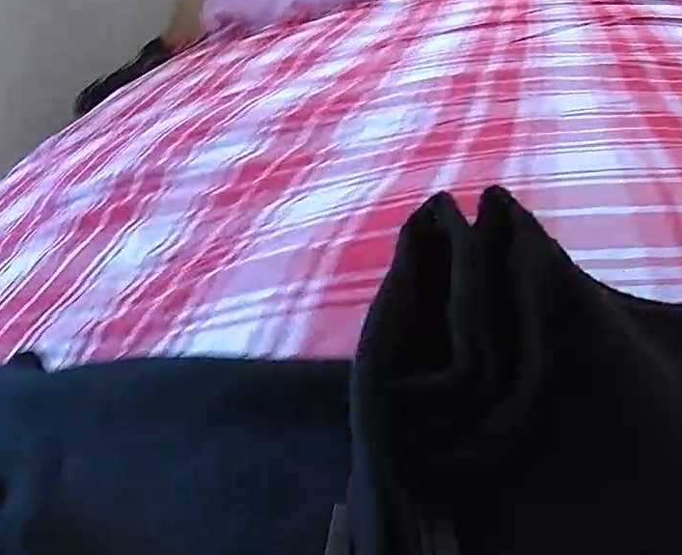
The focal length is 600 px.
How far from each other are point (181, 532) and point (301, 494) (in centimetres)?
4.3

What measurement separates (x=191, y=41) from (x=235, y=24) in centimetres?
57.7

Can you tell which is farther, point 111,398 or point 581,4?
point 581,4

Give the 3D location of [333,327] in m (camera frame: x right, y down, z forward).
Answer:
(-0.003, 0.021, 0.247)

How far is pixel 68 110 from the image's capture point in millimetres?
2048

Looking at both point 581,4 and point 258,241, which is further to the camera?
point 581,4

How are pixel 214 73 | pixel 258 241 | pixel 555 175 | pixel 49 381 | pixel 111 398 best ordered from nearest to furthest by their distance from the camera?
pixel 111 398 < pixel 49 381 < pixel 555 175 < pixel 258 241 < pixel 214 73

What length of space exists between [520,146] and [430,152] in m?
0.068

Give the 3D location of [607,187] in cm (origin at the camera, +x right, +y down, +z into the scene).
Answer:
(13.3, -4.9, 27.9)

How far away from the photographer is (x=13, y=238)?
595 millimetres

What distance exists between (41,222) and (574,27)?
70.3cm

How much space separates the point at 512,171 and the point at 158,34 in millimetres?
2018

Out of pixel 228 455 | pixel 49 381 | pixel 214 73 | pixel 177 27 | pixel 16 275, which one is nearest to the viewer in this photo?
pixel 228 455

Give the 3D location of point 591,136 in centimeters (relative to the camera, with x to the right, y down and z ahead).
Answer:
(17.0, -10.2, 37.7)

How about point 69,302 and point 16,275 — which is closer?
point 69,302

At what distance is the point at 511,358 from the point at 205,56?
1.308 metres

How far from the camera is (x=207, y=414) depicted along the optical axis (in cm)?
20.6

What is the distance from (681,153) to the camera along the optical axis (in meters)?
0.308

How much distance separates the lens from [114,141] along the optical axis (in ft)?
2.594

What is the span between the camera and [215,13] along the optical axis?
1.422 meters

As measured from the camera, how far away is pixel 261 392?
204 mm

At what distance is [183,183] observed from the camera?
53.7 cm

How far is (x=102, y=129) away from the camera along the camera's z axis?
93.7 centimetres
